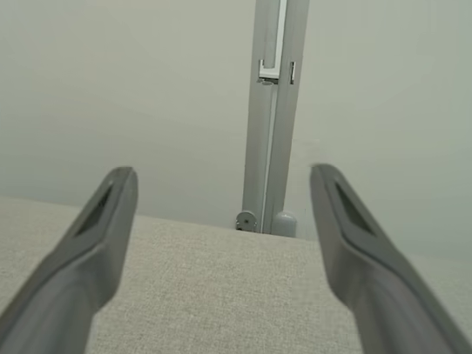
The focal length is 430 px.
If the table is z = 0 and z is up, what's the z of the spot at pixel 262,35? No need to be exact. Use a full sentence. The spot at pixel 262,35 is 18 cm above the table.
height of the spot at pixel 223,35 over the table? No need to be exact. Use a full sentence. Measured up from the table, the spot at pixel 223,35 is at 18 cm.
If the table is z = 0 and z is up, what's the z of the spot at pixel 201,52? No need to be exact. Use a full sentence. The spot at pixel 201,52 is 15 cm above the table.
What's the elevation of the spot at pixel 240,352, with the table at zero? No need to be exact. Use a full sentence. Measured up from the table, the spot at pixel 240,352 is at 0 cm.
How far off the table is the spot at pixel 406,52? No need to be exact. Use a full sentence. Relative to the table, the height of the spot at pixel 406,52 is 17 cm.
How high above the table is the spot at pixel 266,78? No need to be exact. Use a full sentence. The spot at pixel 266,78 is 11 cm above the table.
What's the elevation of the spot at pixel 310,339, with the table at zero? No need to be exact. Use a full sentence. Relative to the table, the height of the spot at pixel 310,339 is 0 cm.
